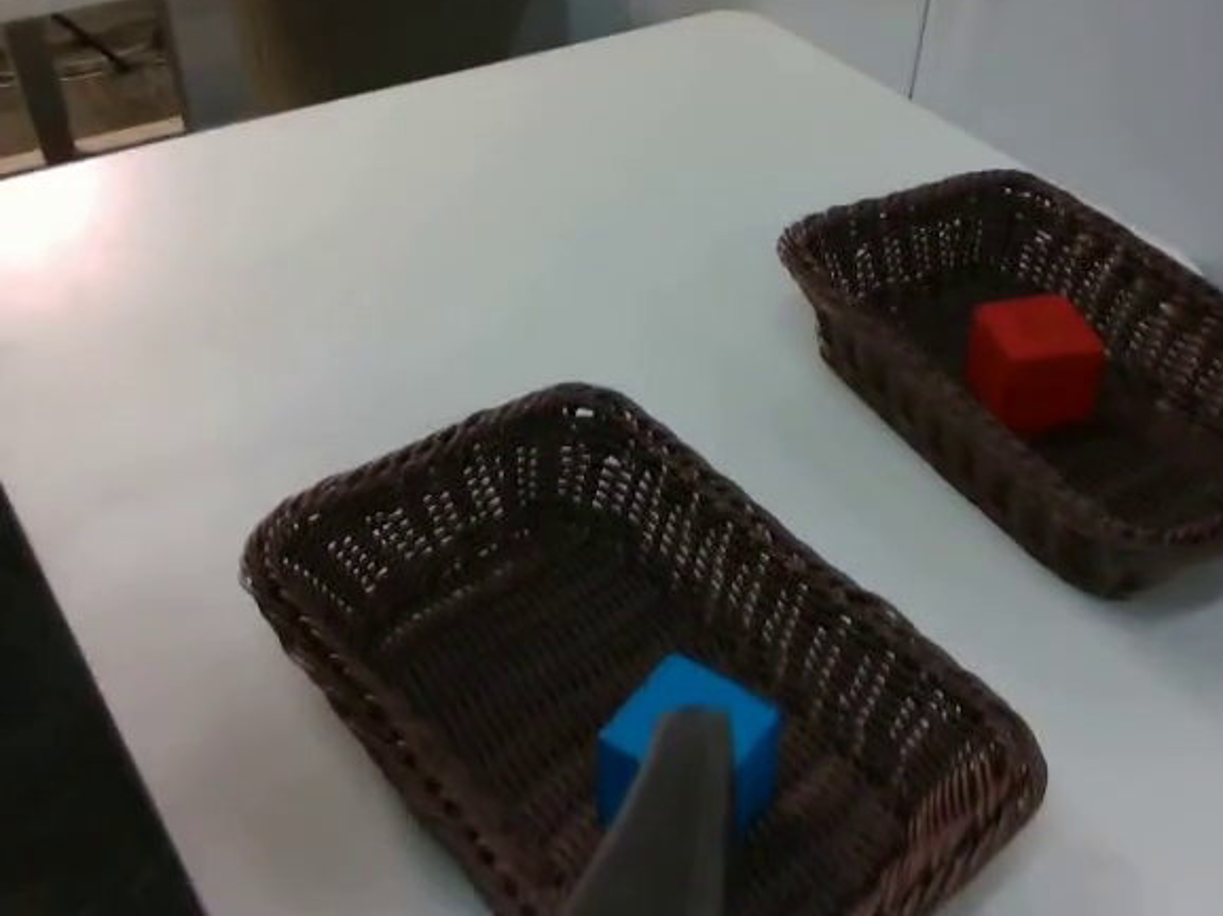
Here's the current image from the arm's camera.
I'm about to grab the untouched red cube at (1037,356). How wide is it? [centimetres]
7 centimetres
